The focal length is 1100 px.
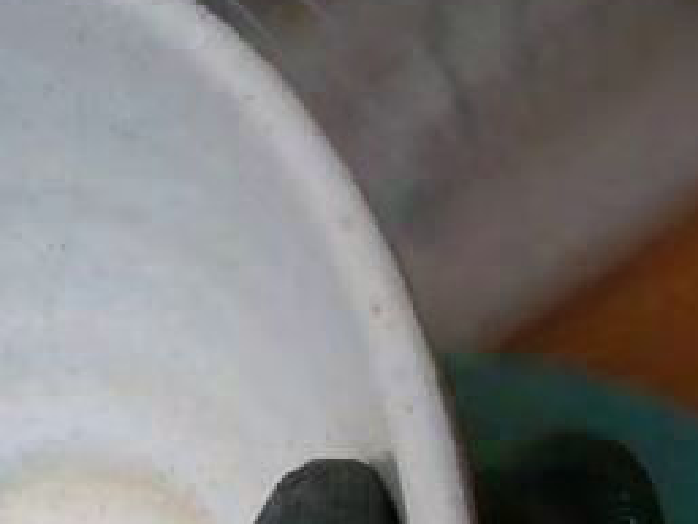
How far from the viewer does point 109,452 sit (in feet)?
0.457

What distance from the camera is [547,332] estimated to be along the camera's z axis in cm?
25.1

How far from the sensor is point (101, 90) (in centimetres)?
11.9

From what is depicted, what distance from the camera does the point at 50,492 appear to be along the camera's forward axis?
0.142m

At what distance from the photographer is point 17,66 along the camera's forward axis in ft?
0.409

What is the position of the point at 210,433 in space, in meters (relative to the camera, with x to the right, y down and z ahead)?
(-0.017, 0.021, 0.128)

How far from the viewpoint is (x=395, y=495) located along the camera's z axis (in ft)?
0.241

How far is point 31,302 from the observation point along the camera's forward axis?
0.471 ft

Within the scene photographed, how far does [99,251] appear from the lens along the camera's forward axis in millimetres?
135

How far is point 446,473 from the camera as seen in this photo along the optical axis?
0.068 meters
